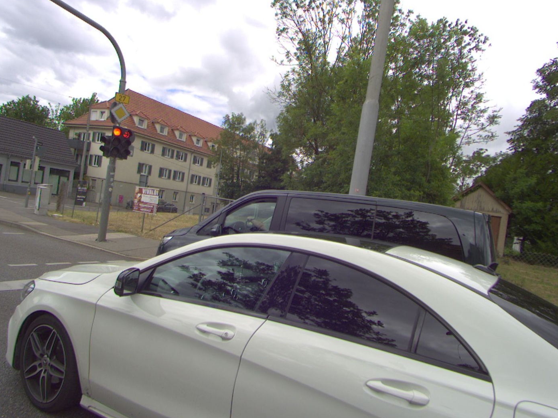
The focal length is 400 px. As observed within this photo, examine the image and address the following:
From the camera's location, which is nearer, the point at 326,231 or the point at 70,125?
the point at 326,231

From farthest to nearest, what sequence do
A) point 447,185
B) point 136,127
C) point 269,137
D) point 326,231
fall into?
point 136,127, point 269,137, point 447,185, point 326,231

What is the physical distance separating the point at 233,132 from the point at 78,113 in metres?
28.8

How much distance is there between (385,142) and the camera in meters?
11.7

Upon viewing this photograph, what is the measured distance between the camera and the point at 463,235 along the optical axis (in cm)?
408

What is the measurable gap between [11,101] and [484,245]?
58.9 m

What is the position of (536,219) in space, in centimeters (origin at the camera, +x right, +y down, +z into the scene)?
(1282, 48, 2032)

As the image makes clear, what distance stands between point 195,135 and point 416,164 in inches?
2076

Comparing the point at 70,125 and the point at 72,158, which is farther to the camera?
the point at 70,125

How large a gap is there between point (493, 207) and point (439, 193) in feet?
40.5

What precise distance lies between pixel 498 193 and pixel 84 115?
49.8 metres

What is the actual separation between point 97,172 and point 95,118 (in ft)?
23.6

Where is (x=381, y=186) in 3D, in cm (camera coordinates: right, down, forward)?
(267, -58, 1048)

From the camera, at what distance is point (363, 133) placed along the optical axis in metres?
9.67

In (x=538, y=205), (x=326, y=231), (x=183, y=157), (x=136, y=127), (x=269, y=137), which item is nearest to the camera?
(x=326, y=231)

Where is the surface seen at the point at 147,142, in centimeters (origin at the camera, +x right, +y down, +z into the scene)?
(-1747, -850, 5193)

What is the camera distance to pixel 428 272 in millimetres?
1944

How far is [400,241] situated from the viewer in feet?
7.67

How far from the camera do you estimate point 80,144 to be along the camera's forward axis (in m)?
48.2

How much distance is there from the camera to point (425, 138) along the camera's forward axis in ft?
38.0

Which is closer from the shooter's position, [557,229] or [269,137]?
[557,229]

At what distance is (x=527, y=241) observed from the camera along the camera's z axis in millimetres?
22058

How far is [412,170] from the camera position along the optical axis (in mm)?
12226
